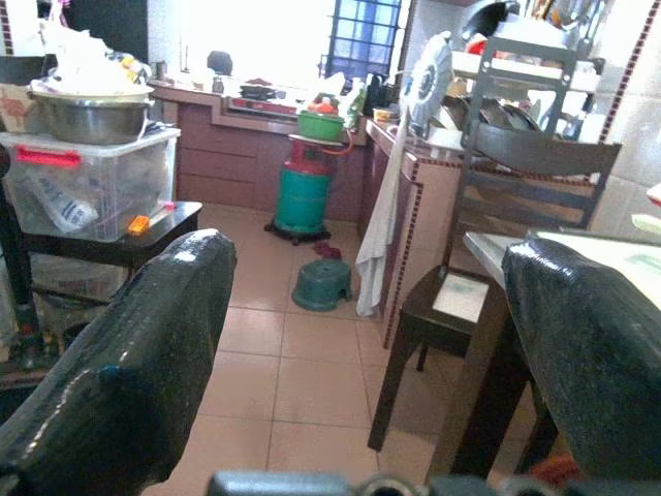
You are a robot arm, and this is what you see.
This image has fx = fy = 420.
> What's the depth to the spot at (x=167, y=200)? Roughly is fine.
Around 137 centimeters.
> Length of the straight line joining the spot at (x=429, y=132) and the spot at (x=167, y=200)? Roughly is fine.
About 86 centimeters.
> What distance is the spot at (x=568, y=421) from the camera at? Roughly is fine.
Roughly 8 centimeters from the viewpoint.
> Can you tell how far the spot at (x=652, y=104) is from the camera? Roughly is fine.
Approximately 118 centimeters.
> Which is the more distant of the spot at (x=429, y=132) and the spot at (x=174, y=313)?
Farther: the spot at (x=429, y=132)
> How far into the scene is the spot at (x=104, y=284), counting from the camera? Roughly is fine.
That's 130 centimeters.
